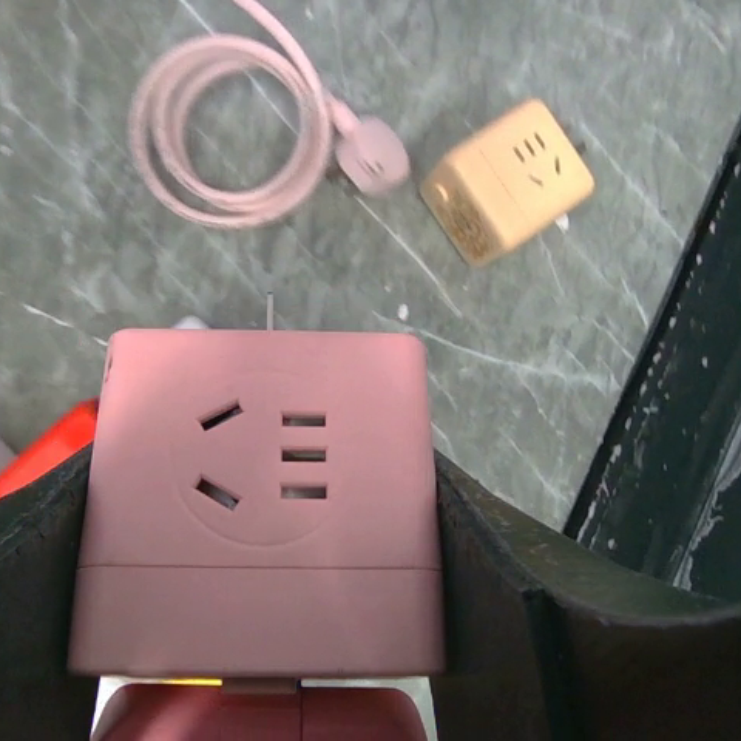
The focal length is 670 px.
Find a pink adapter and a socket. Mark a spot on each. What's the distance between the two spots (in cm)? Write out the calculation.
Pink adapter: pixel (261, 562), depth ≈ 10.8 cm
Socket: pixel (510, 178), depth ≈ 31.4 cm
Gap in the image plane ≈ 16.2 cm
Depth gap = 31.4 - 10.8 = 20.6 cm
Total distance = √(gap in the image plane² + depth gap²) = √(16.2² + 20.6²) = 26.2 cm
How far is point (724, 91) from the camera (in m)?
0.389
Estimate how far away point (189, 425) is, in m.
0.116
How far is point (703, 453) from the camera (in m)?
0.380
